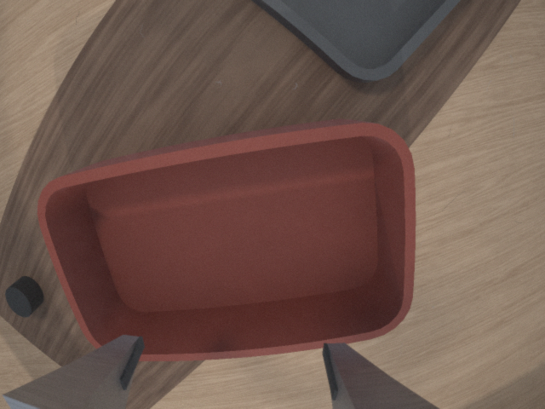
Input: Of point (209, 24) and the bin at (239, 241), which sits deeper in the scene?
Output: I'd go with the bin at (239, 241).
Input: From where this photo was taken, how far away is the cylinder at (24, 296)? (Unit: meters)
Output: Close to 0.220 m.
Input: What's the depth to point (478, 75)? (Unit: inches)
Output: The camera is 7.8 in from point (478, 75).
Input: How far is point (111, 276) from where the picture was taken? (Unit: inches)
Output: Somewhere near 9.3 in.
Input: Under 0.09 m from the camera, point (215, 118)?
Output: no
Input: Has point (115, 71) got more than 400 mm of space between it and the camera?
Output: no
